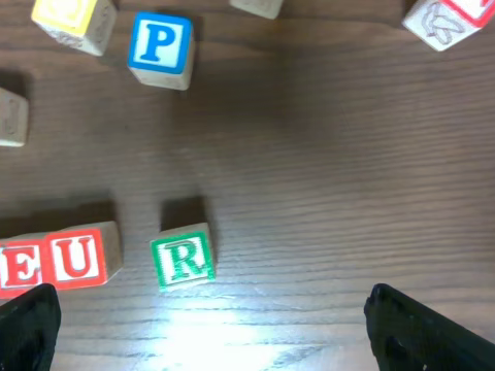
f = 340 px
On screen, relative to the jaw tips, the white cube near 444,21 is higher.
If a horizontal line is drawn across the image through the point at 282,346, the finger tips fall above it.
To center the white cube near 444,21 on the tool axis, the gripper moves 12.5cm right and 7.3cm up.
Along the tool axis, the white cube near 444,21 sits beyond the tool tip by 12.6cm.
